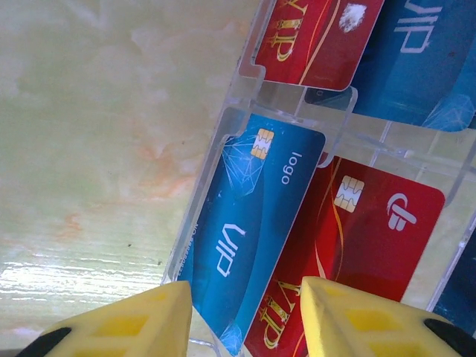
Question: In pixel coordinates, is x of the red card at (x=314, y=40) minus x of the credit card at (x=396, y=70) negative or positive?
Answer: negative

Question: To centre the credit card at (x=396, y=70) by trimming the frame, which side should I trim, right or left?
Answer: left

Question: If the wrist turned the camera toward the red card at (x=314, y=40), would it be turning right or left?
Answer: right

Question: Which of the blue VIP card at (x=266, y=165) or the red card at (x=314, y=40) survives longer if the picture is cropped upward from its bottom?
Answer: the red card

